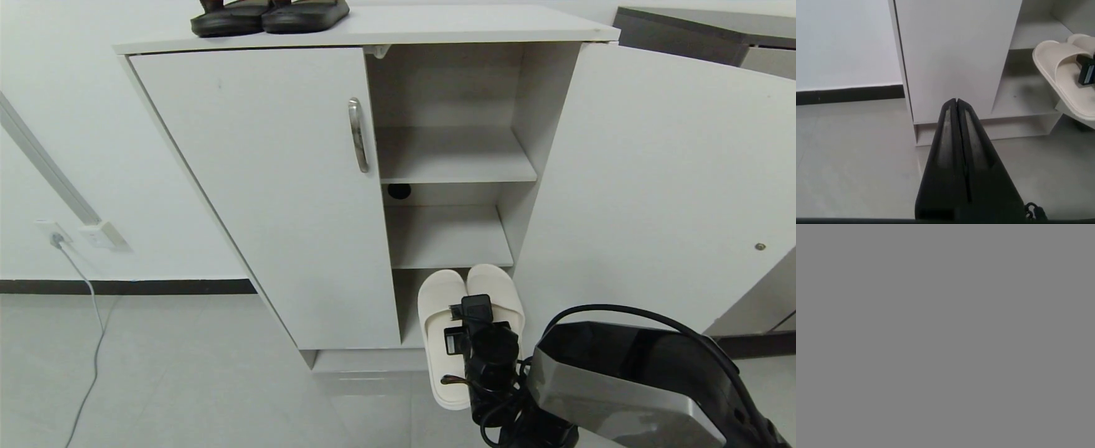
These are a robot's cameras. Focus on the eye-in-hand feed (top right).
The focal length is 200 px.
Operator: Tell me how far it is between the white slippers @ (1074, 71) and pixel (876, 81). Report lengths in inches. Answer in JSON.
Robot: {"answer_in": 20.6}
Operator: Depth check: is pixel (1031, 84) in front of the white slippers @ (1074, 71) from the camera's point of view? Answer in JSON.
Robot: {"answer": false}
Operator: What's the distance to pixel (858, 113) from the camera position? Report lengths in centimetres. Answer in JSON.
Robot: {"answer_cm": 64.1}
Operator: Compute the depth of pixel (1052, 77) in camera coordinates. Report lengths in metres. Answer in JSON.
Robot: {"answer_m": 0.330}
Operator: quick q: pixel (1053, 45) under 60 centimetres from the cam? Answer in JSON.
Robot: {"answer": true}
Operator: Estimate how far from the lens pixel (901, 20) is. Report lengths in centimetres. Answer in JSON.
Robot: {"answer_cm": 30.9}
